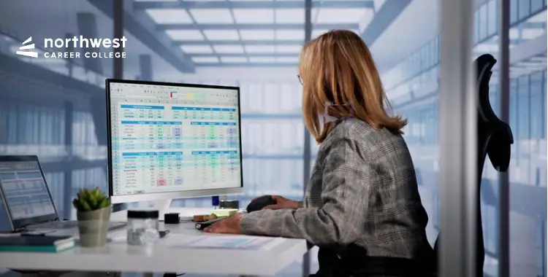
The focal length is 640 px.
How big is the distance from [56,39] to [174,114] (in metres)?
2.83

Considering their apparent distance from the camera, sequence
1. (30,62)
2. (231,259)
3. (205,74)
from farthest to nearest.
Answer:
(205,74)
(30,62)
(231,259)

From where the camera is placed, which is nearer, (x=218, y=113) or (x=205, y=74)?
(x=218, y=113)

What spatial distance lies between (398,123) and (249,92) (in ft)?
10.9

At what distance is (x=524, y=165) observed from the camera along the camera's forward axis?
4555mm

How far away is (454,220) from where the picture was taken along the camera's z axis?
1.35 metres

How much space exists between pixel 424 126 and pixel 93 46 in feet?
8.83

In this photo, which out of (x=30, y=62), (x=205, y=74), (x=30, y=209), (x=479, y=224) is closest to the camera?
(x=479, y=224)

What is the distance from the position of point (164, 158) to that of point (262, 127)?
2.92 metres

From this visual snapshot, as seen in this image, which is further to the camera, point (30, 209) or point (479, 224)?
point (30, 209)

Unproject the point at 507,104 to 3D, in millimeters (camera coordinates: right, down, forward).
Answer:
(1680, -245, 4637)

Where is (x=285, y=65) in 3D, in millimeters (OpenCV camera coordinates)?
(93, -594, 5266)

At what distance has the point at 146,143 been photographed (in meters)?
2.29

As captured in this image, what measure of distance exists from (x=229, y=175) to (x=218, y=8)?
3034 millimetres

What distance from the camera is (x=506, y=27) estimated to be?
469 centimetres

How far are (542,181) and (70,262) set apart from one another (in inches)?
149

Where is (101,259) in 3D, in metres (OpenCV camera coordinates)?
(-0.41, 0.29, 1.52)

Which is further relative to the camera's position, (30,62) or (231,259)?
(30,62)

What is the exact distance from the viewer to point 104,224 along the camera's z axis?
5.50 ft

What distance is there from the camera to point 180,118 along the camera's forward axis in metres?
2.39

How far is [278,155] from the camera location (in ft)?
17.1

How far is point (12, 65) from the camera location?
4203mm

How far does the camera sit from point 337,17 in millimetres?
5211
